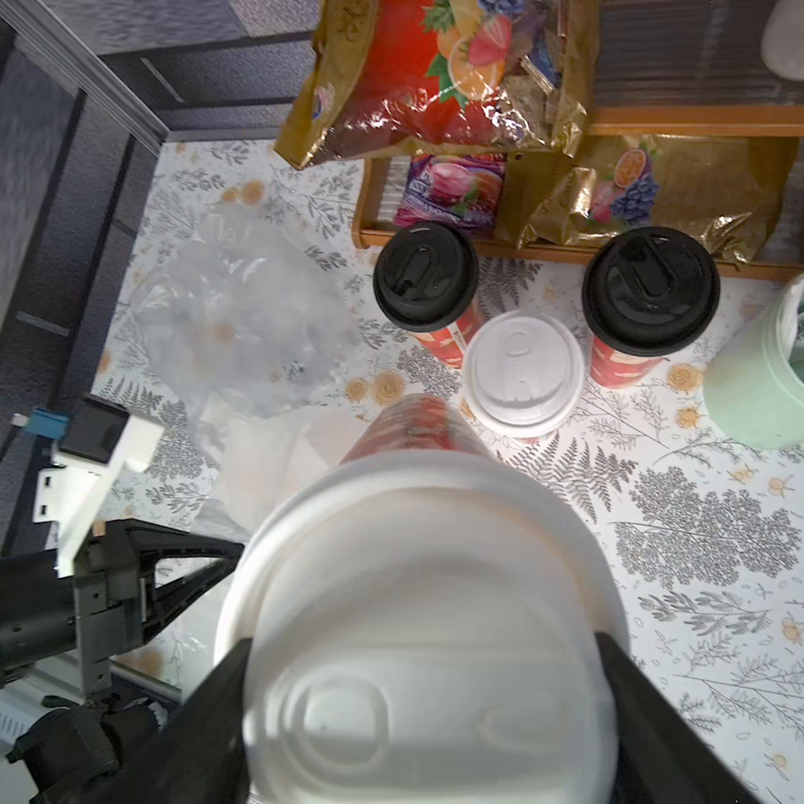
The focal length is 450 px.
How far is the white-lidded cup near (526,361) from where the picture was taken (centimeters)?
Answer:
approx. 32 cm
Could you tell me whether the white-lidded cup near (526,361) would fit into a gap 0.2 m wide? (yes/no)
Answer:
yes
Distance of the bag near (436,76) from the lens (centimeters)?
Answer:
approx. 35 cm
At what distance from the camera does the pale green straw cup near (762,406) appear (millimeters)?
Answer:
approx. 359 mm
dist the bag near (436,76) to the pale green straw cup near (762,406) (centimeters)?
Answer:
approx. 35 cm
